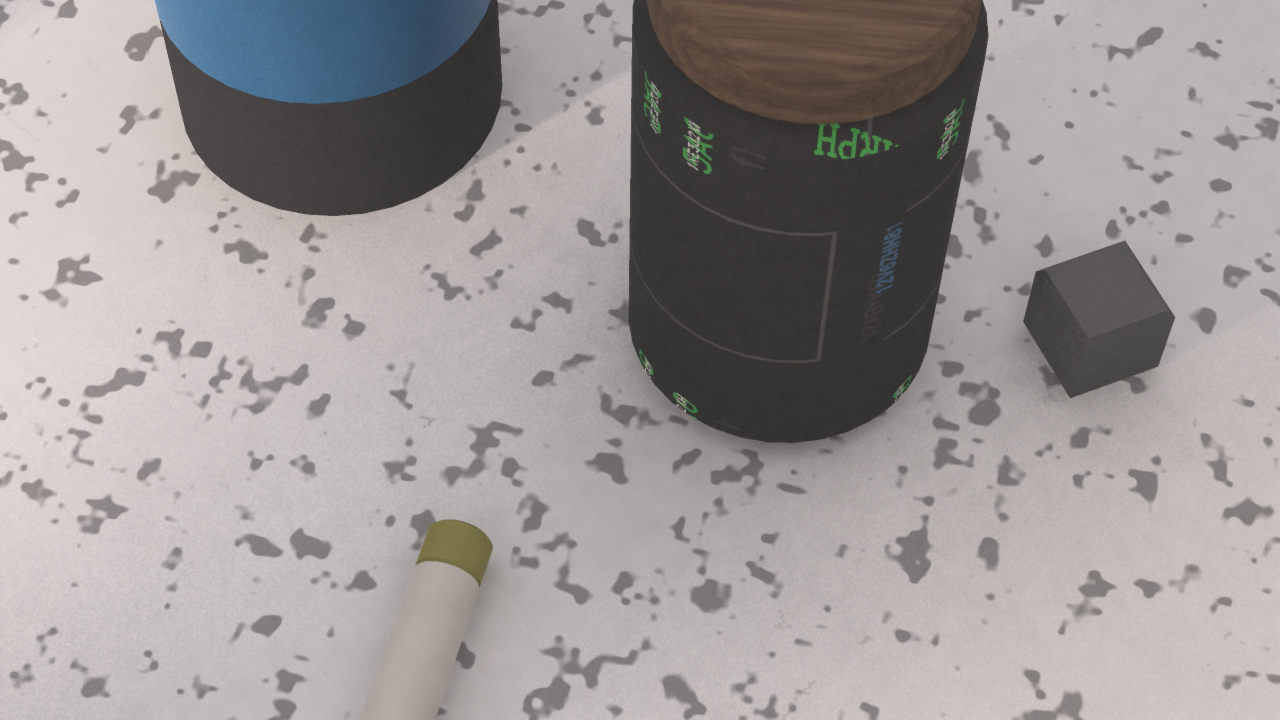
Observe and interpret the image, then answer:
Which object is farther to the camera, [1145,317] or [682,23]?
[1145,317]

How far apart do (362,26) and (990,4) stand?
6.65 inches

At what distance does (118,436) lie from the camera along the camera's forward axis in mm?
515

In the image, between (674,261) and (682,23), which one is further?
(674,261)

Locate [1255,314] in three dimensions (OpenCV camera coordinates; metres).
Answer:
(0.137, -0.010, 0.535)

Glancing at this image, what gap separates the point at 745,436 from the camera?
508 mm

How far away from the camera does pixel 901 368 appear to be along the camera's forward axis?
0.504 metres

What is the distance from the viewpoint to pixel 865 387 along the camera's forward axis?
1.635 feet

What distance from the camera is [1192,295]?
0.538 metres

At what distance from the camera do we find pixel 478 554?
1.597 ft

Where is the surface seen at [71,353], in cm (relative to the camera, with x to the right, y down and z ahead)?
(-12.4, -0.1, 52.6)

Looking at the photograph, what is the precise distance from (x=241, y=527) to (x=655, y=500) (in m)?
0.087

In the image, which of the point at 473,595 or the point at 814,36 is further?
the point at 473,595

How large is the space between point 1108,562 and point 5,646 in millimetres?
227

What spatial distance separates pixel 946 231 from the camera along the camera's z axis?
1.565 ft

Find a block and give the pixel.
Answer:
(1098, 318)

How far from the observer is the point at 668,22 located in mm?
426

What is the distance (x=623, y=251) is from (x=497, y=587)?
90mm
